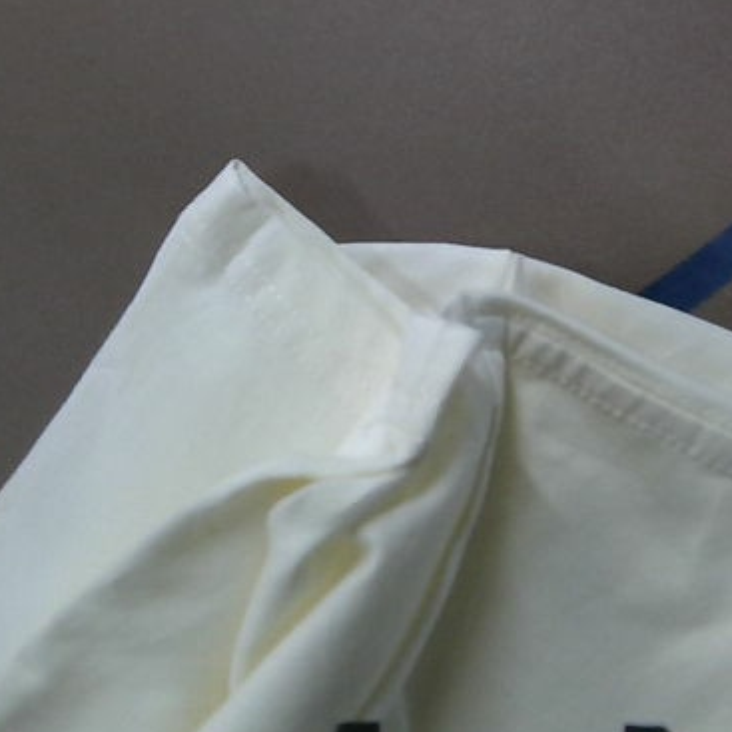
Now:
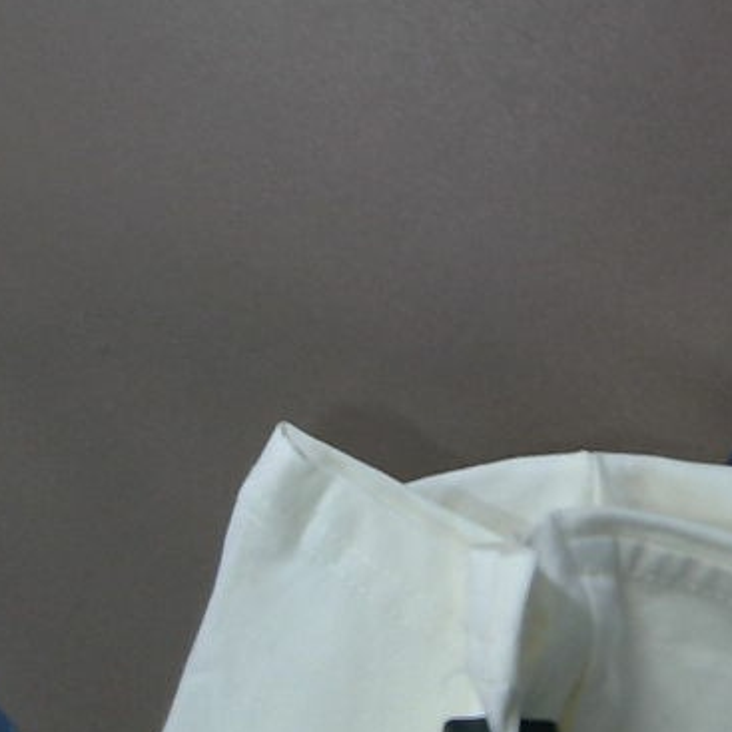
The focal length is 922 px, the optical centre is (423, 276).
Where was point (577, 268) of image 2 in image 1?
[552, 84]
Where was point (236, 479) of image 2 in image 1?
[181, 203]
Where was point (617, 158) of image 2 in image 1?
out of view
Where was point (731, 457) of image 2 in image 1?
[644, 289]
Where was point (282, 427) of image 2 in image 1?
[235, 163]
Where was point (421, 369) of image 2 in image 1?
[380, 145]
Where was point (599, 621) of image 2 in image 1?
[476, 397]
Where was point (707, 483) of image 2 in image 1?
[612, 305]
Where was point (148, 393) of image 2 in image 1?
[120, 107]
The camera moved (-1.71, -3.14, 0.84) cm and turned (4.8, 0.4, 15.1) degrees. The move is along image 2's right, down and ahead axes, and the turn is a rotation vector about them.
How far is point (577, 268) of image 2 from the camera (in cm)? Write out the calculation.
Same point in image 1: (552, 84)
Lens distortion: small
Corrected for the turn = (552, 84) rotated by (-4.8, -0.4, -15.1) degrees = (500, 137)
Disparity in y = 137 - 268 = -131 px
Pixels from centre = 137 - 276 = -139 px
Depth = (focal length × move down - pixels from centre × move ahead) / disparity = (922 × (-3.14) - (-139) × 0.84) / (-131) = (-2895.08 - (-116.76)) / (-131) = -2778.32 / (-131) = 21.2 cm
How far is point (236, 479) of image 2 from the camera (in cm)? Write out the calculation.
Same point in image 1: (181, 203)
Lens distortion: small
Corrected for the turn = (181, 203) rotated by (-4.8, -0.4, -15.1) degrees = (174, 346)
Disparity in y = 346 - 479 = -133 px
Pixels from centre = 346 - 276 = 70 px
Depth = (focal length × move down - pixels from centre × move ahead) / disparity = (922 × (-3.14) - 70 × 0.84) / (-133) = (-2895.08 - 58.8) / (-133) = -2953.88 / (-133) = 22.2 cm
